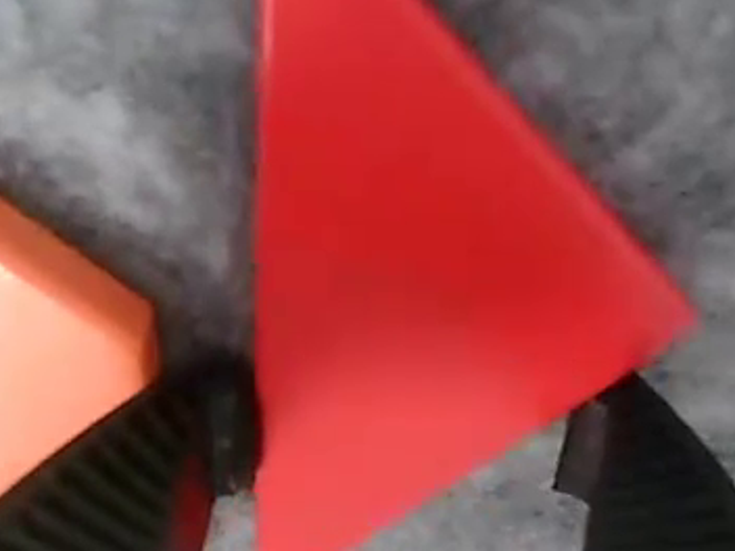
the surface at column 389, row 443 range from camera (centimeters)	12
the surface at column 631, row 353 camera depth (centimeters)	11
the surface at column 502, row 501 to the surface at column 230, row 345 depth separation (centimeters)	2
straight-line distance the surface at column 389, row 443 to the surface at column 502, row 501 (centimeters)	3
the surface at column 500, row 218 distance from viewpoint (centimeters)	10
